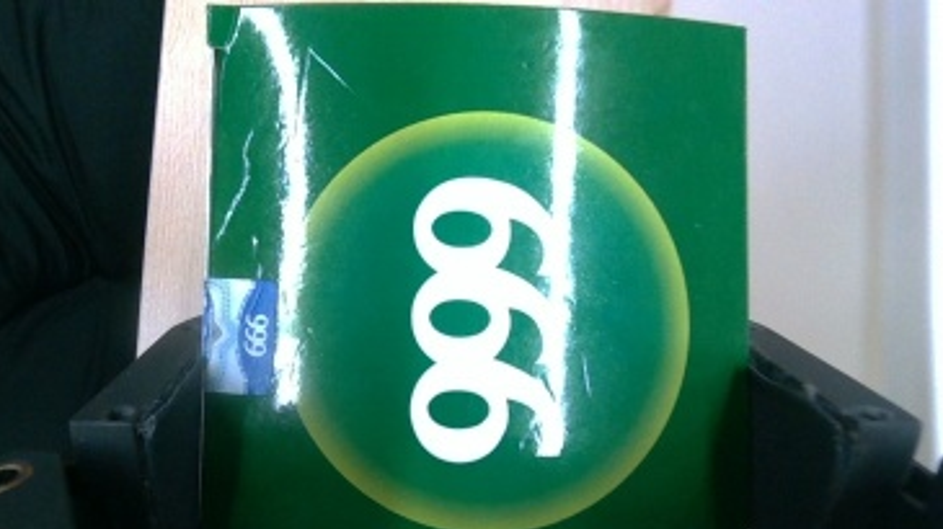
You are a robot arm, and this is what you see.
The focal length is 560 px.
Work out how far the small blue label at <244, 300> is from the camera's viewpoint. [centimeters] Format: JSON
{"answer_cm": 7.6}
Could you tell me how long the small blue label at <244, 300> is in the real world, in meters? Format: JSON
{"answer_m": 0.015}
